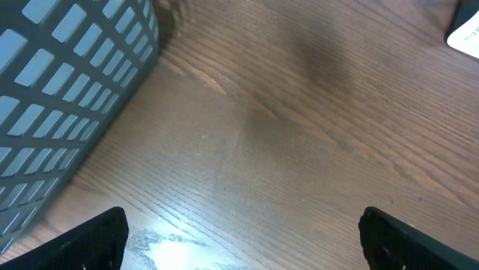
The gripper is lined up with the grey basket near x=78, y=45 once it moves 11.9 cm to the left and 5.4 cm up.
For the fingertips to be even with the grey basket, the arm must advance 11.7 cm.
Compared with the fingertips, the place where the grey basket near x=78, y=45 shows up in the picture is higher.
